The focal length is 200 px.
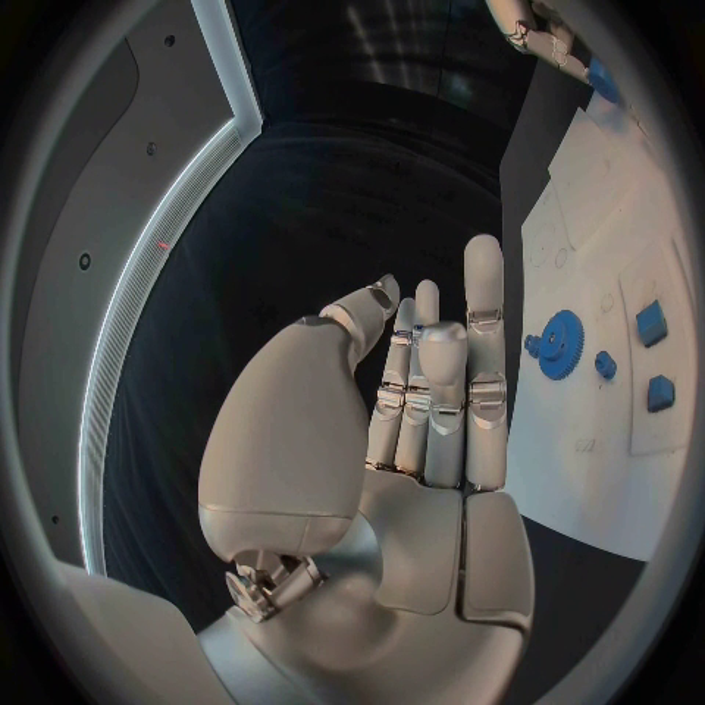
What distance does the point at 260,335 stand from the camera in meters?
0.66

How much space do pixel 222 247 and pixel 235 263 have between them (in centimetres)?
15.3

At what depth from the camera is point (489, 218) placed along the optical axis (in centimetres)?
68.1

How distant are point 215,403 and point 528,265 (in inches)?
36.66

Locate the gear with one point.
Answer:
[558, 345]

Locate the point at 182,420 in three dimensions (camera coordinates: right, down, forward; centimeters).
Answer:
(-70.9, 21.7, 62.8)

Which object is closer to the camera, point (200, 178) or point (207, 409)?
point (207, 409)

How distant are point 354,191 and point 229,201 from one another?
70.8cm

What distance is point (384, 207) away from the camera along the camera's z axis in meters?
0.72

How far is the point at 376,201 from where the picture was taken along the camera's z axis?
0.73m

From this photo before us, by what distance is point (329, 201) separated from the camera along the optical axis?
0.76m

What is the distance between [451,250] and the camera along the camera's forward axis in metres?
0.66

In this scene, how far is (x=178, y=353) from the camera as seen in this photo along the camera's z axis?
692mm

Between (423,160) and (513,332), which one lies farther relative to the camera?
(423,160)

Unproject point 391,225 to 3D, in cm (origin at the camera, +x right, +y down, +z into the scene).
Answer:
(13.7, -39.6, 70.1)

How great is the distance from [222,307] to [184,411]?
0.39 m

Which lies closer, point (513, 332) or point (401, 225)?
point (513, 332)

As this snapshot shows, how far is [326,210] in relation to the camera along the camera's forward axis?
749 millimetres
